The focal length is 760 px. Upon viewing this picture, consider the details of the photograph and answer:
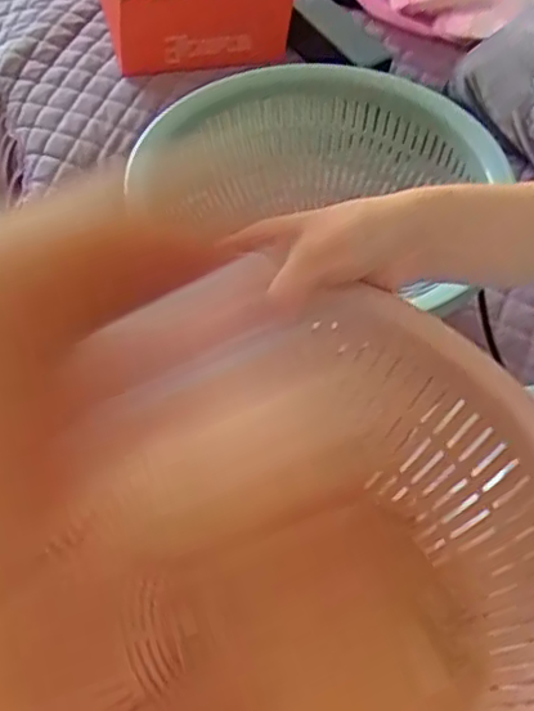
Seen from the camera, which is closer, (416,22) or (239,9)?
(239,9)

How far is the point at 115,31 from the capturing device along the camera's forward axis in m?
0.803

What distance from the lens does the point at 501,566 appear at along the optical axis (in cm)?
39.4

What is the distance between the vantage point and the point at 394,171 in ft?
2.172

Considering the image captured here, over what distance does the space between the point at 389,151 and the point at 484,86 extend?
144mm

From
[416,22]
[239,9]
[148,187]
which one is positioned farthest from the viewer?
[416,22]

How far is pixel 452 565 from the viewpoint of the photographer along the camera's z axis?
1.348ft

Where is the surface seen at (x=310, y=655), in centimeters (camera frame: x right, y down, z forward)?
(2.1, 14.9, 39.3)

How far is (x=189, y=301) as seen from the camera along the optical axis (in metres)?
0.384

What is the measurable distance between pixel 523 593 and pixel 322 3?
0.712 meters

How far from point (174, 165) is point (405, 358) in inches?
11.68

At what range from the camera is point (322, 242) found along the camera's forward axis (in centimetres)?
38.7

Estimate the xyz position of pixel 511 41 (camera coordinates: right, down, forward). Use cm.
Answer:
(23.9, -30.7, 72.6)

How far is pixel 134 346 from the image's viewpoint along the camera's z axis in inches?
15.22

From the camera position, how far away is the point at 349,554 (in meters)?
0.419

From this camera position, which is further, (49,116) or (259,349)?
(49,116)

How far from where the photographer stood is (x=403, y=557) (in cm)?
41.8

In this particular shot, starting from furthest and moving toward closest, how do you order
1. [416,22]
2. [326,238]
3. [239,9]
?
[416,22] > [239,9] > [326,238]

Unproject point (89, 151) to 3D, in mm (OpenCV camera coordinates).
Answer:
(-180, -208, 745)

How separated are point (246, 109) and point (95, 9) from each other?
1.146 ft

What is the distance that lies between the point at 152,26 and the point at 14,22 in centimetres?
19.8

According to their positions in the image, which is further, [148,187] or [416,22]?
[416,22]

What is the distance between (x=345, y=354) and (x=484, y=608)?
0.144 m
